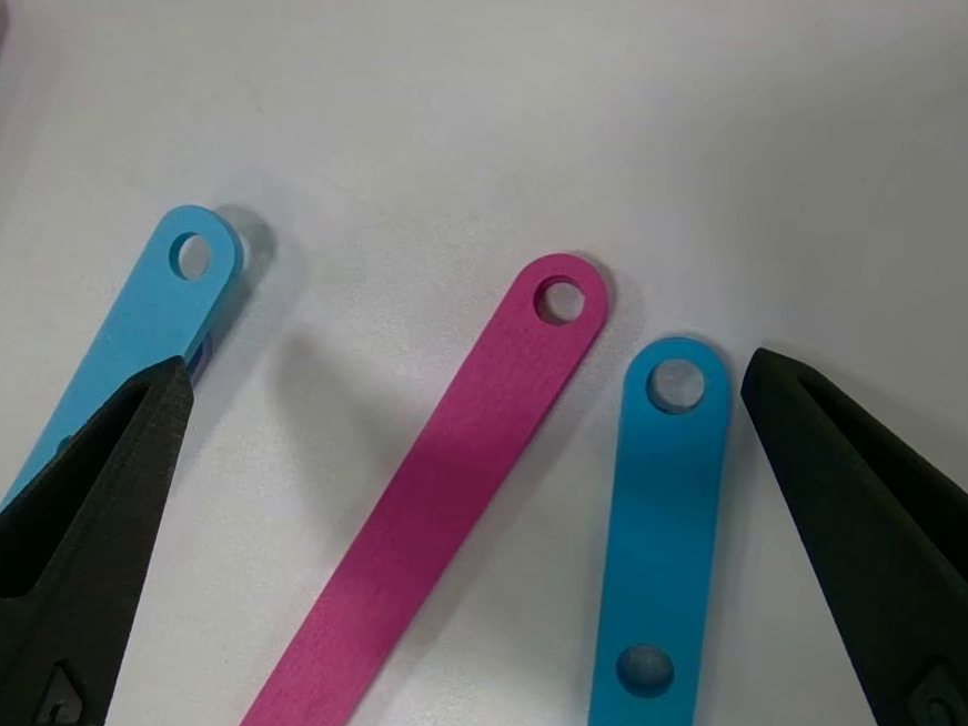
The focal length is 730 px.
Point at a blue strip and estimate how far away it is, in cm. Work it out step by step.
Location: (669, 442)
Opposite edges: (607, 560), (709, 571)
Span in pixels = sqrt((709 - 607)^2 + (571 - 560)^2) = 103 px
True span ≈ 1.7 cm
Depth = focal length * true span / span in pixels = 730 * 1.7 / 103 = 12.0 cm
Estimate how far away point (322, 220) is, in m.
0.15
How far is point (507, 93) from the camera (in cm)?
13.9
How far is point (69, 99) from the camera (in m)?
0.17
